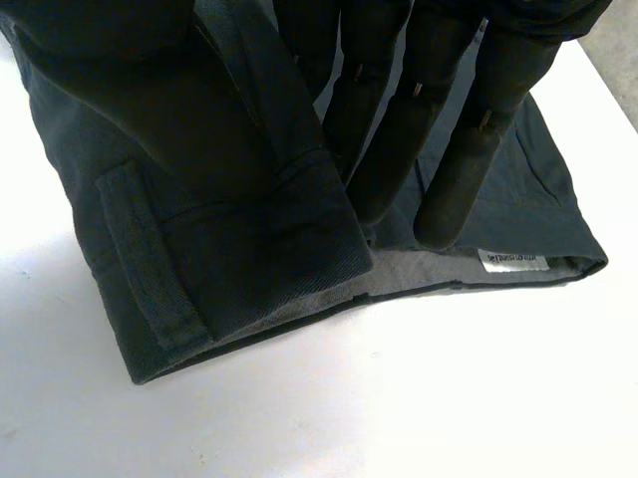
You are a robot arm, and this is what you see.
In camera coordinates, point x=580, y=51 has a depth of 578 mm.
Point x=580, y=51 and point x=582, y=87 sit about 88 mm from each other.
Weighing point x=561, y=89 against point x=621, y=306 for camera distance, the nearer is point x=621, y=306.
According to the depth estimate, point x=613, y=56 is 561 mm from the camera.
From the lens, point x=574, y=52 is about 568 mm away.
